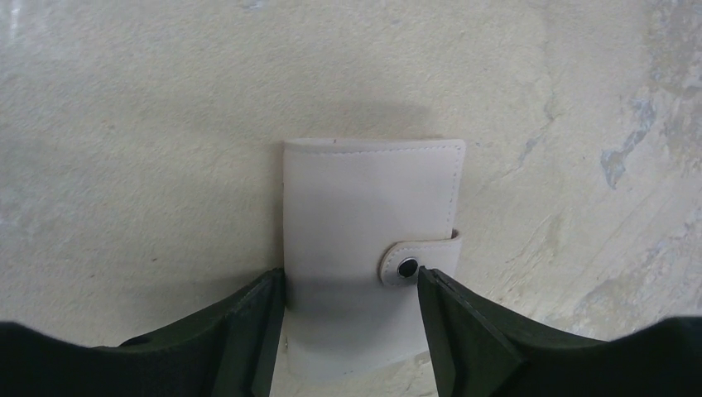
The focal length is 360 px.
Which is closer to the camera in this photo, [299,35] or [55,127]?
[55,127]

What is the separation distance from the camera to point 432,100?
160 mm

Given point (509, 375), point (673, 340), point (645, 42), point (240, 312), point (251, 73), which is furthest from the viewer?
point (645, 42)

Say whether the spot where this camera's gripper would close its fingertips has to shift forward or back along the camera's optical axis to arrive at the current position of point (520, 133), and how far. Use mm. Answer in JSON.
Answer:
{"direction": "forward", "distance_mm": 40}

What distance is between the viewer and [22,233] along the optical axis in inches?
4.40

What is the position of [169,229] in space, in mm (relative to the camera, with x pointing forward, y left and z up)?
(130, 68, -9)

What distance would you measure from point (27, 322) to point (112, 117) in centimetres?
7.5

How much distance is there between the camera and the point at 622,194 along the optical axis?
24.5 centimetres

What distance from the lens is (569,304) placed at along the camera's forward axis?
0.846ft

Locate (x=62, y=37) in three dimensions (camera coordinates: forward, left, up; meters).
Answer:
(0.102, 0.085, 0.048)

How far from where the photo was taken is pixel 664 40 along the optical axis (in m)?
0.215

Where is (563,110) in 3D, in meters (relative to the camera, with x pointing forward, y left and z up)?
(0.196, -0.113, 0.051)

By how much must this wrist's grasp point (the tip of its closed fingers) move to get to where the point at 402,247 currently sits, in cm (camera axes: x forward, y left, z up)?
(0.4, -2.1, 0.8)

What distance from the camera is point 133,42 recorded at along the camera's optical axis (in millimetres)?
109

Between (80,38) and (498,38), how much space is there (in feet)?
0.528

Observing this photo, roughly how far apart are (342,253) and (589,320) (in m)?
0.240

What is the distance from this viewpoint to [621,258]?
269 millimetres

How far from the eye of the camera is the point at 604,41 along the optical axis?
0.194 meters

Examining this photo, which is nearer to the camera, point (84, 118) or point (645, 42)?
point (84, 118)

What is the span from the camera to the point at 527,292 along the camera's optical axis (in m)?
0.232

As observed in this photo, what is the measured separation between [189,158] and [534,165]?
174 millimetres

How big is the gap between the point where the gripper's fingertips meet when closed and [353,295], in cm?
1.4

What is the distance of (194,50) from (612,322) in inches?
13.82

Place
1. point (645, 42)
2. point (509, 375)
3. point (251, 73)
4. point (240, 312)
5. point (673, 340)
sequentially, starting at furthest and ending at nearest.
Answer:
1. point (645, 42)
2. point (251, 73)
3. point (240, 312)
4. point (509, 375)
5. point (673, 340)

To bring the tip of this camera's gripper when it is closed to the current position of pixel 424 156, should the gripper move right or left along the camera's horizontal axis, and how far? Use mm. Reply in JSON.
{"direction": "right", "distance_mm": 30}

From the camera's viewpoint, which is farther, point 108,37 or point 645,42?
point 645,42

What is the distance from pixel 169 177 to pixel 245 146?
28mm
